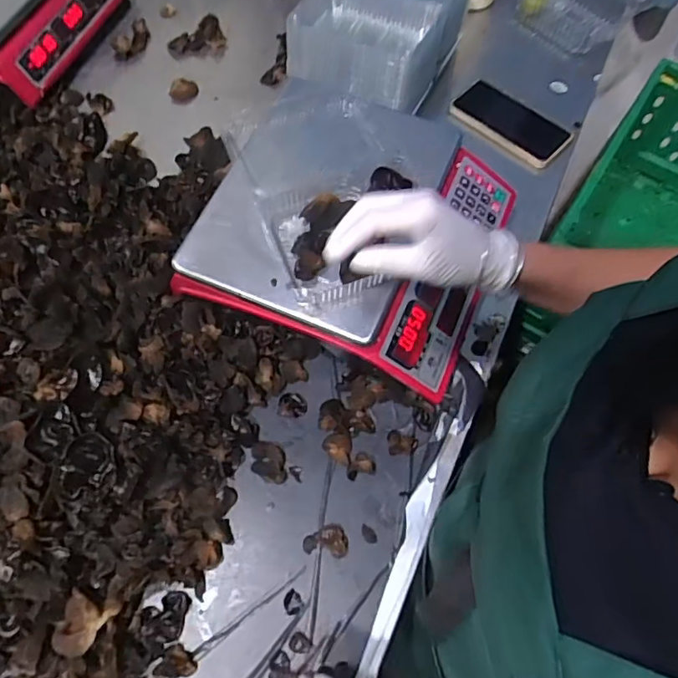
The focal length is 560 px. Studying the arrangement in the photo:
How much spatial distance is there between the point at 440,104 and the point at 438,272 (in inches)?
19.38

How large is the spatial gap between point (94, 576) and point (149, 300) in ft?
0.908

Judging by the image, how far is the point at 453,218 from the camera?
41.0 cm

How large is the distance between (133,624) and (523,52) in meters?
0.915

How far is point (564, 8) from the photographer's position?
2.944 feet

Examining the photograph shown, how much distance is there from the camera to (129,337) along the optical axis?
0.565 metres

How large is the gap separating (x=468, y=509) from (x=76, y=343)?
1.244 feet

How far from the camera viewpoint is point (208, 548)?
0.523 m

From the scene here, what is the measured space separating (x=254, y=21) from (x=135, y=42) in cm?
18.9

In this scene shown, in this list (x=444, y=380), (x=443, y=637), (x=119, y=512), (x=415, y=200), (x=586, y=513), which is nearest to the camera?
(x=586, y=513)

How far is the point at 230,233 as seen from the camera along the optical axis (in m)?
0.571

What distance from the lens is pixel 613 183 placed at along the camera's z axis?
0.950m

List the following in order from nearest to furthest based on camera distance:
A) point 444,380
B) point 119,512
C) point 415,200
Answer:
1. point 415,200
2. point 119,512
3. point 444,380

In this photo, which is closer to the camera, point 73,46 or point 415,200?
point 415,200

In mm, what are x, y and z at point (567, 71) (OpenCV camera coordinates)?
(343, -403, 837)

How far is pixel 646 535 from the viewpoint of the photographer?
0.252 m

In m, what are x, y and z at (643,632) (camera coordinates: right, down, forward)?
(0.125, 0.120, 0.231)

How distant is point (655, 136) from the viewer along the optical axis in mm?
892

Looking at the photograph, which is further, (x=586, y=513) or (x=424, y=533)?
(x=424, y=533)

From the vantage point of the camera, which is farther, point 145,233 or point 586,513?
point 145,233

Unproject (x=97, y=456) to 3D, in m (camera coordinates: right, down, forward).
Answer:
(-0.215, 0.104, 0.494)

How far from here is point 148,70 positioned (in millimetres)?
828

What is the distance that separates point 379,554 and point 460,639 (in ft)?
0.426
